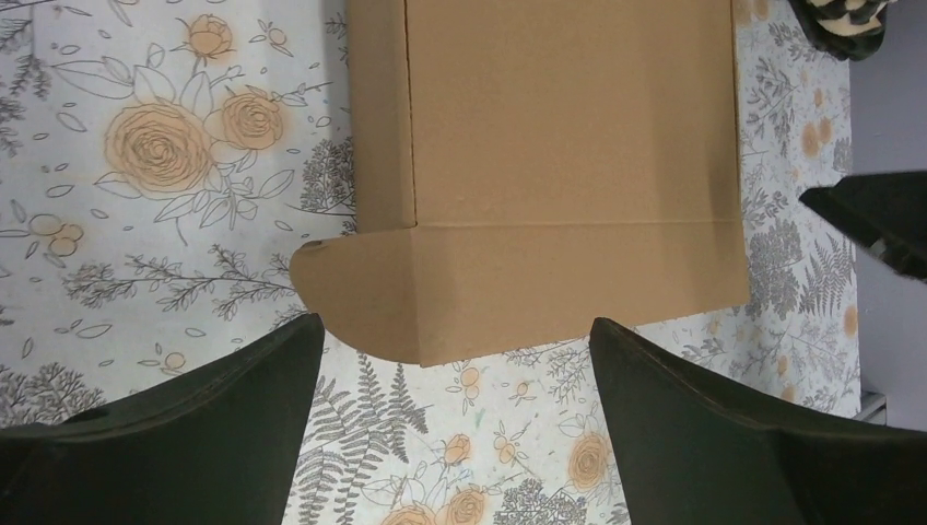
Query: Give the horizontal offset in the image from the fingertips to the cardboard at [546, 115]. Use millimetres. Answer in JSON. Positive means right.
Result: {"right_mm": 42}
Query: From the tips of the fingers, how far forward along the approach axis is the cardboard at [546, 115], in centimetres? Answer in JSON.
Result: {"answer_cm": 12.6}
